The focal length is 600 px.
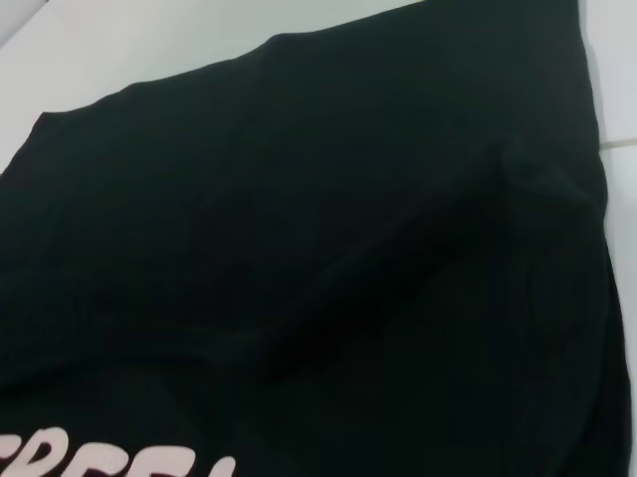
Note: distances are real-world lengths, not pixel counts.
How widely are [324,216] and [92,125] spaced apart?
348 mm

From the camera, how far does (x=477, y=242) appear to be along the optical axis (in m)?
0.304

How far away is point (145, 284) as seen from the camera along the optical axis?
0.381 m

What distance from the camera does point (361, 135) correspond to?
0.402 meters

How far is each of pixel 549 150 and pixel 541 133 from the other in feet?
0.052

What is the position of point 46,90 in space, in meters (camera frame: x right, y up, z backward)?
(-0.336, 0.182, -0.737)

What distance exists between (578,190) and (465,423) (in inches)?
5.14

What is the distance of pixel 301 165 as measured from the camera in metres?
0.406

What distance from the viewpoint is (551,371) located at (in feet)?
0.820

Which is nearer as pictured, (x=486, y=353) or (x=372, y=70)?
(x=486, y=353)

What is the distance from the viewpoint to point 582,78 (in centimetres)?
35.4

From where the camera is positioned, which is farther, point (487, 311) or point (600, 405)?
point (487, 311)

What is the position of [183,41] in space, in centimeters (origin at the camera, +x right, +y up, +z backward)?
(-15.3, 21.8, -66.2)

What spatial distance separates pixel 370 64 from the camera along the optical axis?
45.8 centimetres

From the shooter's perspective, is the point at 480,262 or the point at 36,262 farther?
the point at 36,262

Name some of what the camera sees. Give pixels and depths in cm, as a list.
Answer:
- lettering (110, 460): 30.6 cm
- shirt (300, 258): 34.3 cm

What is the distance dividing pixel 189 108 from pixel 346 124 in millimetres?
184

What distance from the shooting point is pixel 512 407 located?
0.245m
